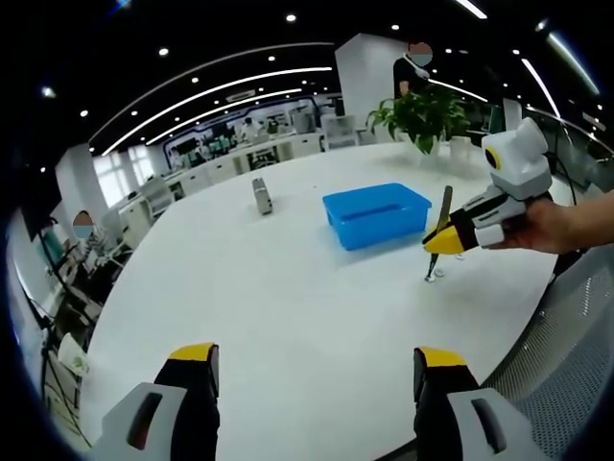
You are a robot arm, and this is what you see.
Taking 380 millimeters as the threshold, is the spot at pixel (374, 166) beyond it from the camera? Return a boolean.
true

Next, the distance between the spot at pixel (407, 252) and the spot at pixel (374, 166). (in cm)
approximately 50.7 centimeters

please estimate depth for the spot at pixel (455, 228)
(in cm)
approximately 18.1 centimeters

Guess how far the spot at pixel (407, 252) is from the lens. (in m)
approximately 0.291 meters

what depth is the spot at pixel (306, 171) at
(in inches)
approximately 29.5 inches

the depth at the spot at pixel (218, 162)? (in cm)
approximately 220.1 centimeters

